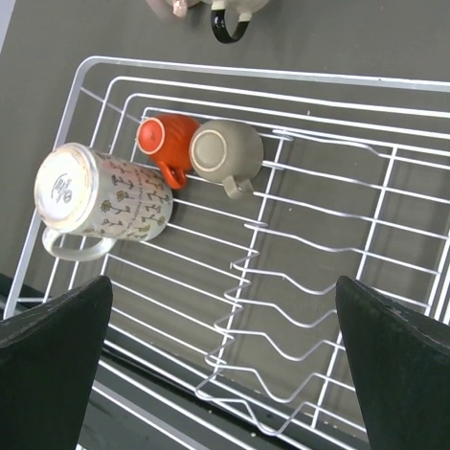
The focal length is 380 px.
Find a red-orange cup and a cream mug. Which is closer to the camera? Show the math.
Red-orange cup: pixel (166, 134), depth ≈ 38.0 cm
Cream mug: pixel (93, 193), depth ≈ 33.6 cm
Comparison: 33.6 < 38.0
Answer: cream mug
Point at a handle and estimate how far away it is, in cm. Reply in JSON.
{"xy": [93, 253], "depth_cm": 43.7}
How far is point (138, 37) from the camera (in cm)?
52.1
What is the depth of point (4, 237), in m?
0.589
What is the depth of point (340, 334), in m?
0.357
